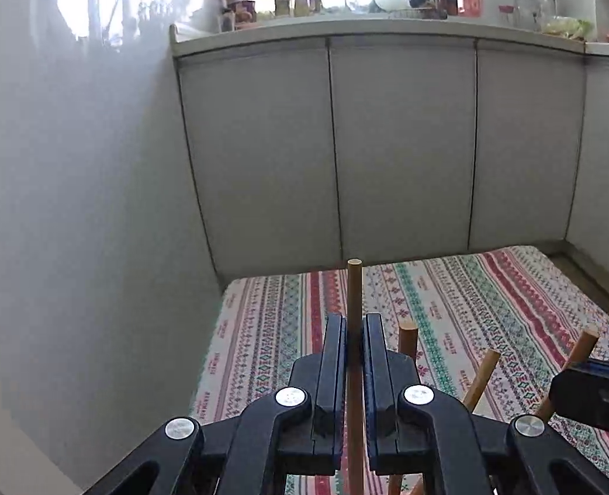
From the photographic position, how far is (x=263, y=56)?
81.9 cm

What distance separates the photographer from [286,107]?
881 mm

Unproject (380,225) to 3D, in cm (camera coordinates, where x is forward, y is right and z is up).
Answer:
(103.0, 22.0, 6.4)

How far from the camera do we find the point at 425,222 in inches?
40.37

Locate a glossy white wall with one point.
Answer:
(45, 190)

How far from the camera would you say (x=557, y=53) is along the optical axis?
0.754m

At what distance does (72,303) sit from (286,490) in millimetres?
377

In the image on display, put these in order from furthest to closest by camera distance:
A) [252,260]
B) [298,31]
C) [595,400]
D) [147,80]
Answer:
1. [252,260]
2. [298,31]
3. [147,80]
4. [595,400]

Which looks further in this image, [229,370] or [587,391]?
[229,370]

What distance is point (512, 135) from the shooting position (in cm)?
88.8

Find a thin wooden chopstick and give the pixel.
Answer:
(355, 296)

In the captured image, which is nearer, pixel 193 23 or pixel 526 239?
pixel 193 23

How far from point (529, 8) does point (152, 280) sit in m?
1.677

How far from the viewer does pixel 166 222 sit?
0.792 metres

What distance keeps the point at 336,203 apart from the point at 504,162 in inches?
20.45

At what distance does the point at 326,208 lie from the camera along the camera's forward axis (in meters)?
1.012

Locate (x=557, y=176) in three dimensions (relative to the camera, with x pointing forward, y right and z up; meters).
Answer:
(0.940, 0.813, 0.228)

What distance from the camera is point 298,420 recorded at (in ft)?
0.256

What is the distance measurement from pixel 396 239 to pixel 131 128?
783 mm
